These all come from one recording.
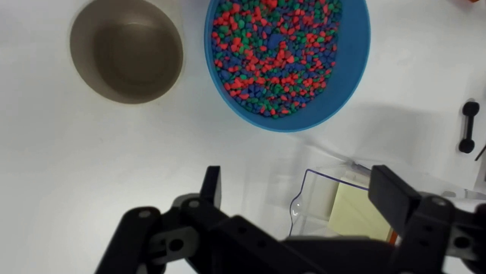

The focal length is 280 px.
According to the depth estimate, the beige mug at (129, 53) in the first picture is 28.3 centimeters from the camera.
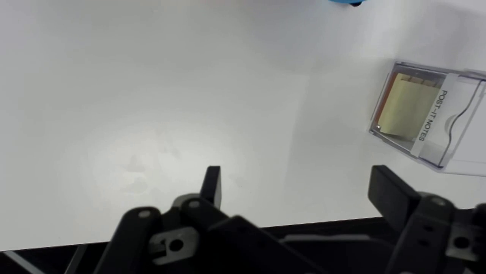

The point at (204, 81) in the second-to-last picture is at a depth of 31.4 centimeters.
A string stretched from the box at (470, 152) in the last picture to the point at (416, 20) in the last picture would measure 19.2 centimeters.
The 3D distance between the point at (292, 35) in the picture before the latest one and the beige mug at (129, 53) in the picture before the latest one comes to 17.1 centimeters.
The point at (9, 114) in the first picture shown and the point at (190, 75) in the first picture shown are 17.9 centimeters apart.
